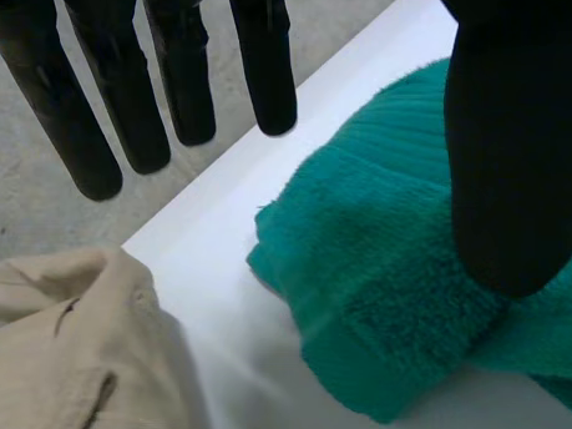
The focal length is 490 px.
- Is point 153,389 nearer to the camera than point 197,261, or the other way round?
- Point 153,389, I think.
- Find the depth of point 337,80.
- Around 549mm.
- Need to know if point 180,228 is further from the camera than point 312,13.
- no
